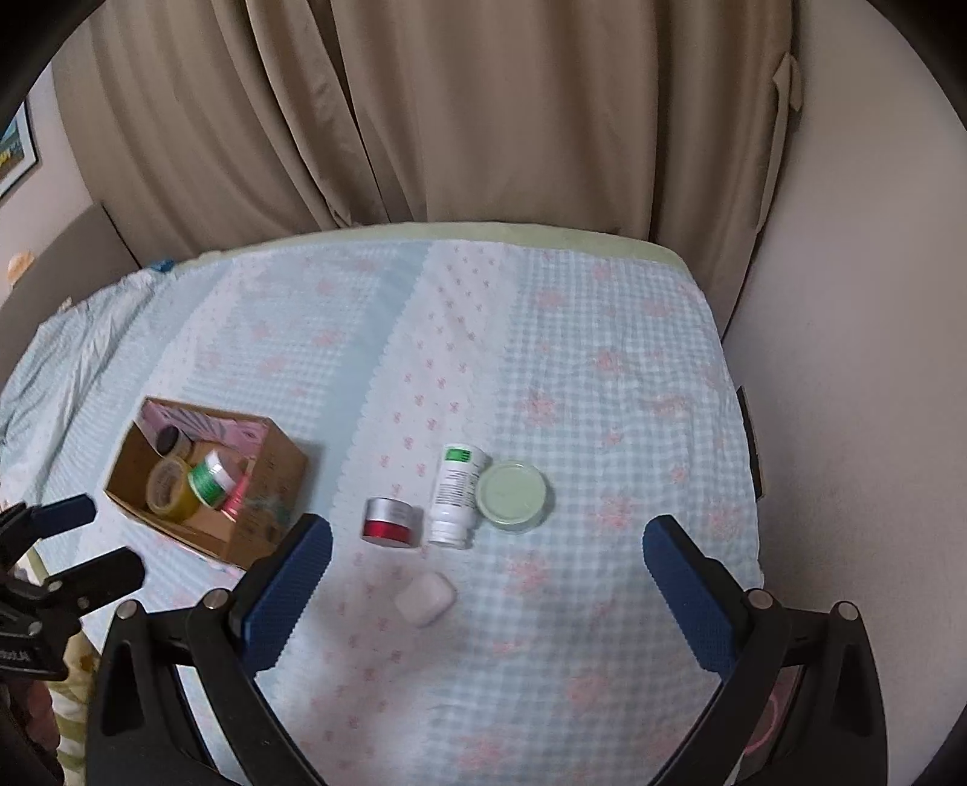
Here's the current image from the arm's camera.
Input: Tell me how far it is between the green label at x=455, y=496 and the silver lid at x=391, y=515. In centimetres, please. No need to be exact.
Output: 7 cm
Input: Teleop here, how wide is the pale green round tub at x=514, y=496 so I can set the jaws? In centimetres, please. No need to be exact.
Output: 7 cm
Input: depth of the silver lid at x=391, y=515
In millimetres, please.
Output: 348 mm
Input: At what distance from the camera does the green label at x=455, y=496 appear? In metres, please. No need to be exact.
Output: 0.36 m
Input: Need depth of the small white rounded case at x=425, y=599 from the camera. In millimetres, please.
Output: 331 mm
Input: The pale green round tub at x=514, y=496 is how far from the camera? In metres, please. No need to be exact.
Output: 0.35 m
